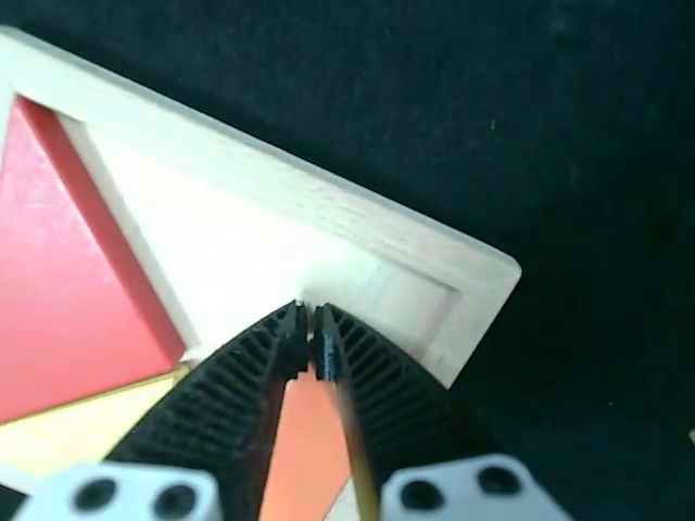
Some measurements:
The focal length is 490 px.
**Question:** I'm wondering how far the red triangle at (65,282) is from pixel (270,365). Use m.
**Answer:** 0.055 m

**Question:** What is the distance between the camera and the red triangle at (65,282)? Use m.
**Answer:** 0.117 m

**Question:** Is the bare tray floor at (234,255) in excess of 0.05 m from the lens?
**Answer:** yes

**Question:** Camera distance of pixel (269,29)? Use m.
**Answer:** 0.101 m

